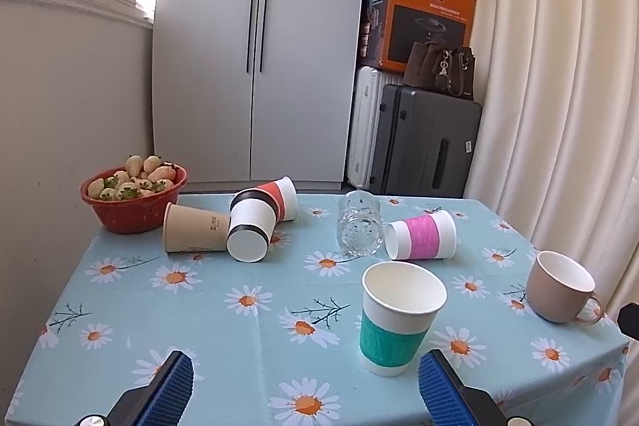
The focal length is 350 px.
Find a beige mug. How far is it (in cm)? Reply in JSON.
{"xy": [561, 285], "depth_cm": 35.7}
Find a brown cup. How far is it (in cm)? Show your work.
Location: (193, 227)
Edge pixels: (192, 252), (198, 208)
Size in pixels = sqrt((198 - 192)^2 + (252 - 208)^2) = 44 px
True size: about 6.0 cm
Distance = focal length * true size / size in pixels = 350 * 6.0 / 44 = 47.7 cm
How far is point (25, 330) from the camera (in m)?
0.579
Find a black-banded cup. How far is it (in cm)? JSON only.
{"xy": [249, 229], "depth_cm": 43.7}
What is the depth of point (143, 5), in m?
1.124
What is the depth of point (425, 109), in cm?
121.6
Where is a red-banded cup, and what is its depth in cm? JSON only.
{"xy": [277, 197], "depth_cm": 53.0}
